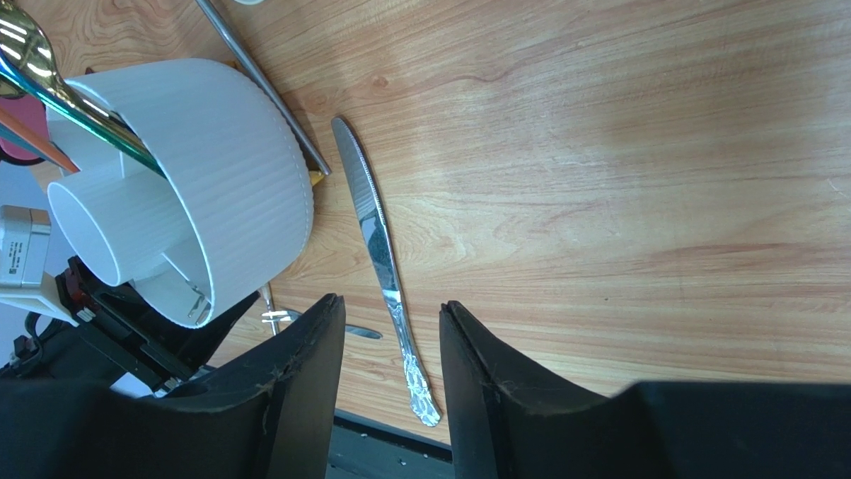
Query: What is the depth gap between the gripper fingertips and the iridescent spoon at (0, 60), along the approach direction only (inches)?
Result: 3.4in from the fingertips.
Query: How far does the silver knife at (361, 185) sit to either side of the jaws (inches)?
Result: Looks like 0.7in left.
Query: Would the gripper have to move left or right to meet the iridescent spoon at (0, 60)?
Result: The iridescent spoon at (0, 60)? left.
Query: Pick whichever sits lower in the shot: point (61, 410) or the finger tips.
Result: Point (61, 410) is lower in the shot.
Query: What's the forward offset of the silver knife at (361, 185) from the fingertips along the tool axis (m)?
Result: It's 0.116m.
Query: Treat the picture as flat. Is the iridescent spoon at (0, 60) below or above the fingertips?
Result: In the picture, the iridescent spoon at (0, 60) is above the fingertips.
